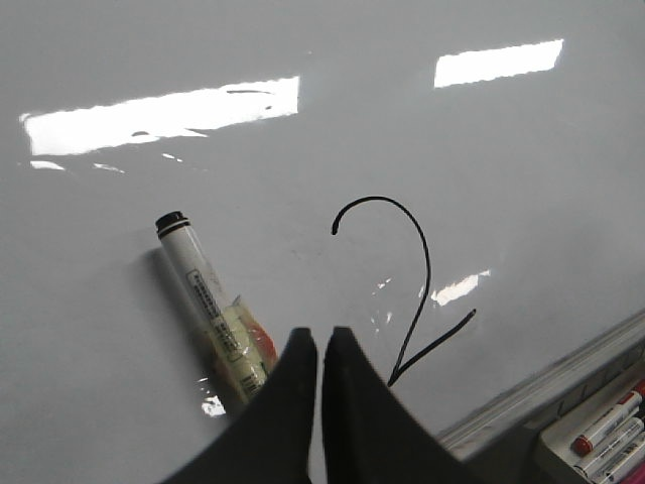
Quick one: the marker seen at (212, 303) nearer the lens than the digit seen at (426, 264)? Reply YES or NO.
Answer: YES.
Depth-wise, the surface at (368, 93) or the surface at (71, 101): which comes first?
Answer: surface at (71, 101)
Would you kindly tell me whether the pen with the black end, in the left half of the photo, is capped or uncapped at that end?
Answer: Capped at that end
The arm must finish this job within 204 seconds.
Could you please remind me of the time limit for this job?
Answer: The time limit is 204 seconds.
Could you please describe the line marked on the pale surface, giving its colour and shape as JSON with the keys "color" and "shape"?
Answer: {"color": "black", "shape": "curved hook at the top with a sharp turn at the bottom, like a 2"}
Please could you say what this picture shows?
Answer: A dark gripper is in front of a shiny pale board with a black mark like a 2 on it, with a black-ended marker to the left and more pens at the lower right.
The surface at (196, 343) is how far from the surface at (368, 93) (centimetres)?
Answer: 18.9
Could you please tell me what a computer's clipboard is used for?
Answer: It temporarily holds copied or cut data so that it can be pasted elsewhere.
